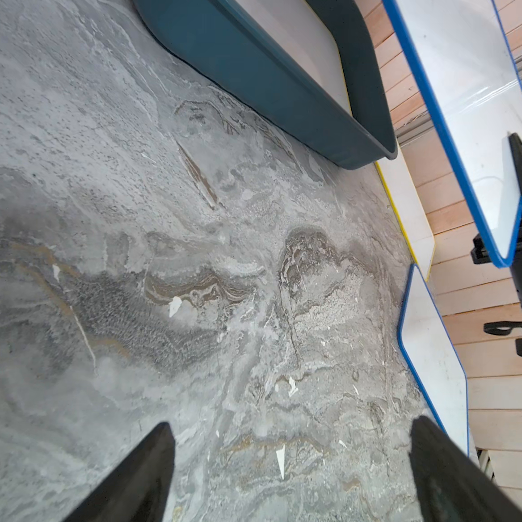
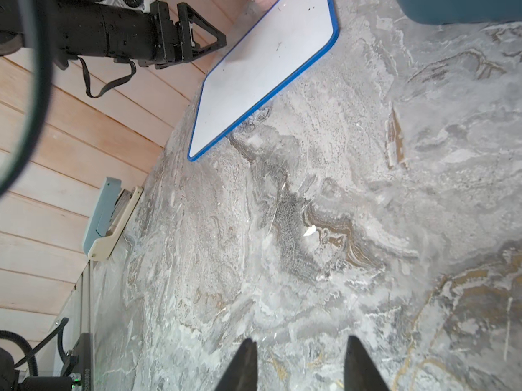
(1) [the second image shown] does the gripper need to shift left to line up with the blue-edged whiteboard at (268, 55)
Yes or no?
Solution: yes
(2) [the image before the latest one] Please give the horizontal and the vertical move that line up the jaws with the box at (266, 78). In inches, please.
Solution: left 0.9 inches, up 4.0 inches
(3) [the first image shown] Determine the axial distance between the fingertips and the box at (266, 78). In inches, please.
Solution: 8.9 inches
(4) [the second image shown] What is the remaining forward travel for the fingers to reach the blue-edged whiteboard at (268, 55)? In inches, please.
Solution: 15.3 inches
